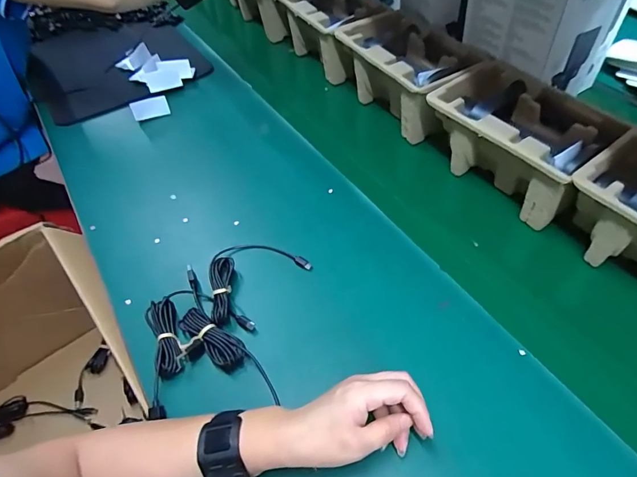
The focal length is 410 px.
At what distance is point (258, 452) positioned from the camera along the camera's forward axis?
33.3 cm

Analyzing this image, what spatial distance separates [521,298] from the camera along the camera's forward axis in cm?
53.1

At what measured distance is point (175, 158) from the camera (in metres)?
0.709

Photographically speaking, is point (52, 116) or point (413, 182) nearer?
point (413, 182)

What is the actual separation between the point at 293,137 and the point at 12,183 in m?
0.692

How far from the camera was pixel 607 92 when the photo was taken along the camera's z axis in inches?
27.26

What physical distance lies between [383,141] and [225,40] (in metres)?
0.611

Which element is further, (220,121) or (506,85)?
(220,121)

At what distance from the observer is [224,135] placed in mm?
725

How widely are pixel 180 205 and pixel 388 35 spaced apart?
0.436 meters

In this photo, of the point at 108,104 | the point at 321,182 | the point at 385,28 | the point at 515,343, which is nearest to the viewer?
the point at 515,343

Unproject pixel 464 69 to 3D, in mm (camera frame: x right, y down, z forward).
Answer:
(213, -244, 576)

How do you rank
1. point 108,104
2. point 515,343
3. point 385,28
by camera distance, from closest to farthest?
point 515,343 < point 385,28 < point 108,104

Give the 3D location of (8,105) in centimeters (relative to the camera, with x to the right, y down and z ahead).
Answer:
(-60.2, -26.0, 85.0)

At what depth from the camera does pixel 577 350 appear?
0.496 metres

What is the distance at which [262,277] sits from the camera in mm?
524

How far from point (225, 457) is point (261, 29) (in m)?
0.928

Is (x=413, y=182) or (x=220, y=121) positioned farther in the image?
(x=220, y=121)

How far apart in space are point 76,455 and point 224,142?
1.640 ft

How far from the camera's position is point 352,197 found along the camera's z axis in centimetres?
58.4

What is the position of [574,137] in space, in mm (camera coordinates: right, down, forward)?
(319, -126, 487)

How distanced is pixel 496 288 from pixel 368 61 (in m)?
0.390

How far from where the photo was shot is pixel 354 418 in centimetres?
32.6
